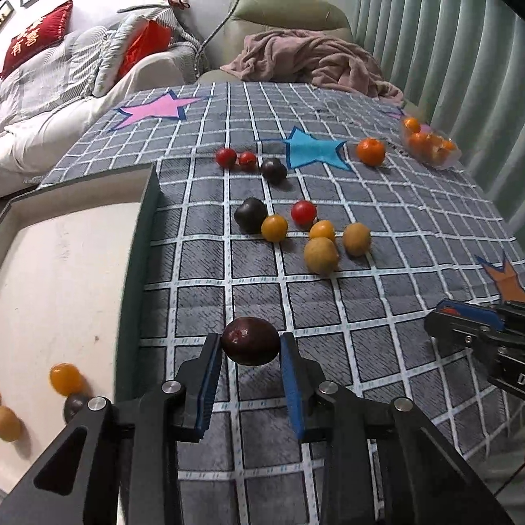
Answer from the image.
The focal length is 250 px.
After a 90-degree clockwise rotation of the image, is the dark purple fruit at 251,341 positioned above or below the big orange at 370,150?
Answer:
Above
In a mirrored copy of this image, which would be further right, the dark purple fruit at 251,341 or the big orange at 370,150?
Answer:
The dark purple fruit
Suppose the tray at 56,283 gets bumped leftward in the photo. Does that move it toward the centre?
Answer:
No
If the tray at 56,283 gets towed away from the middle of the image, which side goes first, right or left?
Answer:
Left
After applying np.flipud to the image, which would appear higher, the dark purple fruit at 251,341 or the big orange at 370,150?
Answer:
The dark purple fruit
